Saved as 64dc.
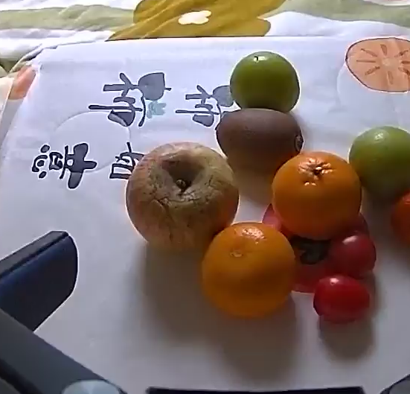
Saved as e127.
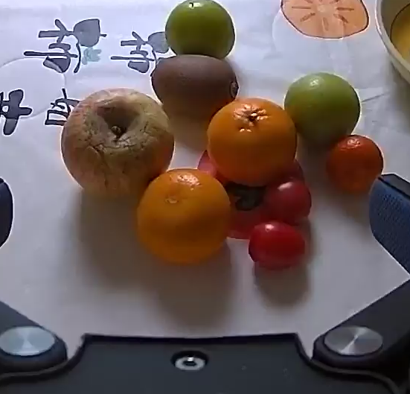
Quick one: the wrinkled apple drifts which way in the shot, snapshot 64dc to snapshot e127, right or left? left
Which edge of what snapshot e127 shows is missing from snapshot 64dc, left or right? right
